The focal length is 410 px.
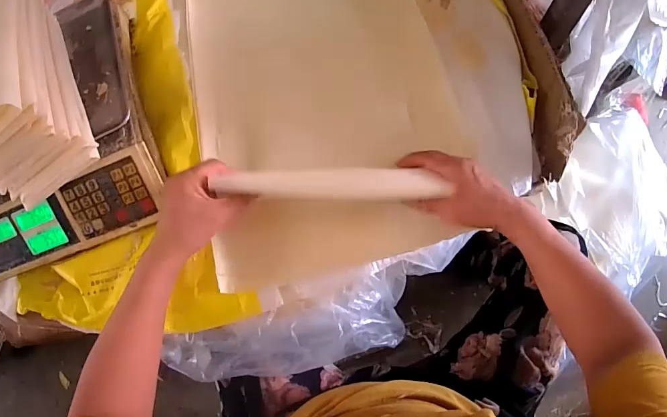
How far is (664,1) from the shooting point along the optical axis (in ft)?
0.997

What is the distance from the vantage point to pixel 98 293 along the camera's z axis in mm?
439

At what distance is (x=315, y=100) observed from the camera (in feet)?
1.695

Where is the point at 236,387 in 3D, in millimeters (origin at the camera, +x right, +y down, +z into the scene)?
(-126, 247, 511)

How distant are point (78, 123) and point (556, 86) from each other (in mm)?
565

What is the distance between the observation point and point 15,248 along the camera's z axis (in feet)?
1.374

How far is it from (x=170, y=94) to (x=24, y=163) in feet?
0.712

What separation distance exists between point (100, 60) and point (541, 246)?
54.6 cm

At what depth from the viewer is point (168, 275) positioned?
36.6 cm

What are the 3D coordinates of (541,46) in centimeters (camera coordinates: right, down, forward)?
(28.3, -20.6, 47.0)

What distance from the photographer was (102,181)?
423 mm

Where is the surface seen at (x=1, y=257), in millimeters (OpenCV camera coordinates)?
(-439, 87, 418)

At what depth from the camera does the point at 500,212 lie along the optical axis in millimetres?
386

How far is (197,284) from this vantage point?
455mm

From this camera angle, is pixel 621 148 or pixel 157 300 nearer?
pixel 157 300

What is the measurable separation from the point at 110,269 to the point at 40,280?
5.46 inches

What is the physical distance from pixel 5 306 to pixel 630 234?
111.2cm

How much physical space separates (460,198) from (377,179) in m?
0.087

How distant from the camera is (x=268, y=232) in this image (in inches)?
17.85
